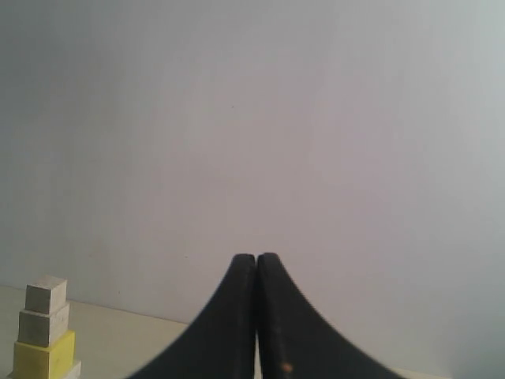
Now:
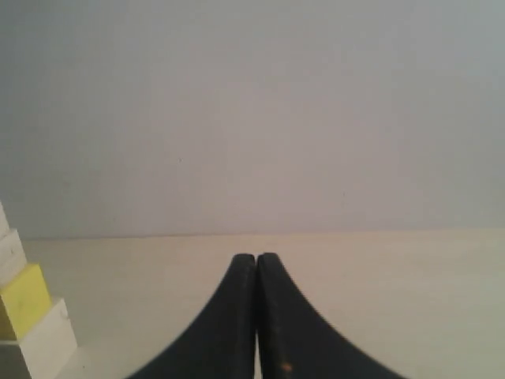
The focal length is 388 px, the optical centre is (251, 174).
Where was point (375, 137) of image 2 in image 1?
[338, 281]
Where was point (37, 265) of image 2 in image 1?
[73, 332]
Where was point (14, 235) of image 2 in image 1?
[67, 307]
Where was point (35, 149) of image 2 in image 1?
[76, 226]
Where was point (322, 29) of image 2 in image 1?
[313, 195]
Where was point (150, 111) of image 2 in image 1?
[174, 219]
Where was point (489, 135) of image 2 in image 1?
[424, 301]
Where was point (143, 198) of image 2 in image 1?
[147, 284]
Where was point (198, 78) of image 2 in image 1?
[216, 205]
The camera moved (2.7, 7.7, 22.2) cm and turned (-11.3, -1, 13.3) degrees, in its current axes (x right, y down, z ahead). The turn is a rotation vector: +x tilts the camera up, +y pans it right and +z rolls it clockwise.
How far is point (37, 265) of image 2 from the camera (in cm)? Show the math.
Match in image 1: (73, 332)
Lens distortion: small
With the camera's turn undone = (73, 332) rotated by (11.3, 1, -13.3) degrees = (122, 281)
Disparity in x = 122 - 37 = 85 px
Pixels from centre = 122 - 251 = -129 px
Depth = (focal length * move right - pixels from centre * move ahead) / disparity = (388 * 2.7 - (-129) * 22.2) / 85 = (1047.6 - (-2863.8)) / 85 = 3911.4 / 85 = 46.0 cm
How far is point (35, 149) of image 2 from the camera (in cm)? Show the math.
Match in image 1: (76, 226)
Lens distortion: small
With the camera's turn undone = (76, 226) rotated by (11.3, 1, -13.3) degrees = (94, 187)
Disparity in x = 94 - 35 = 59 px
Pixels from centre = 94 - 251 = -157 px
Depth = (focal length * move right - pixels from centre * move ahead) / disparity = (388 * 2.7 - (-157) * 22.2) / 59 = (1047.6 - (-3485.4)) / 59 = 4533 / 59 = 76.8 cm
